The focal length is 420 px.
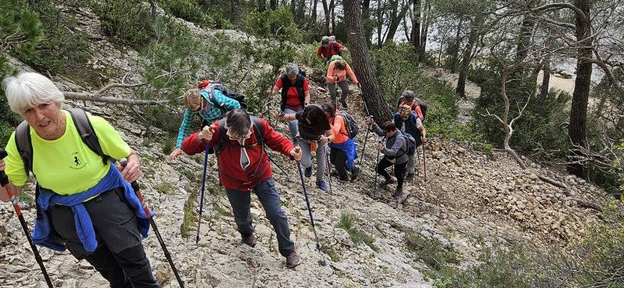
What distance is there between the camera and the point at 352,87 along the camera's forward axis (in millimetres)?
12690

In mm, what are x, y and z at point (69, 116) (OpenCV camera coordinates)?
(-1517, -172, 2552)

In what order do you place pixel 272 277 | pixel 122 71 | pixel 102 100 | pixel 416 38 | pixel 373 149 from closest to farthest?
pixel 272 277 < pixel 102 100 < pixel 122 71 < pixel 373 149 < pixel 416 38

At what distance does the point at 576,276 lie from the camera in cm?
415

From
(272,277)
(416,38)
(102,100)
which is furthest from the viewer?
(416,38)

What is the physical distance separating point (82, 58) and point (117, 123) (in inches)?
82.5

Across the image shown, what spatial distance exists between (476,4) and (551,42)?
254 cm

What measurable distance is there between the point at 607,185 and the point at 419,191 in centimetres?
613

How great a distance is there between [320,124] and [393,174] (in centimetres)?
339

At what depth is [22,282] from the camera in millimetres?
3505

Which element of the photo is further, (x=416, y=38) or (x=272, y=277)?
(x=416, y=38)

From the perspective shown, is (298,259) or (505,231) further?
(505,231)

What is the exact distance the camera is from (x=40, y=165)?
2.52 m

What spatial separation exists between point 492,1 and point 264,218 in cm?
1038

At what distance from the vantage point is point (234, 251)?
4.70 meters

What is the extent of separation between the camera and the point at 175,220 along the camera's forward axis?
4896 mm

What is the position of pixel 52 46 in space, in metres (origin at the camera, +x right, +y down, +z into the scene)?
(-4.65, -1.75, 7.32)

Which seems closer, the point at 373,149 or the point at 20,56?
the point at 20,56

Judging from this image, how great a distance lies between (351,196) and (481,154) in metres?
5.13

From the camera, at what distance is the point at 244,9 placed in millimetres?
23696

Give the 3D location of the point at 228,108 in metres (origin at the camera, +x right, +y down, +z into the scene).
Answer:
(-1.04, -0.44, 5.14)

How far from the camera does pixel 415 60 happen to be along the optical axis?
1619 cm

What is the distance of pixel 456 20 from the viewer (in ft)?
46.1
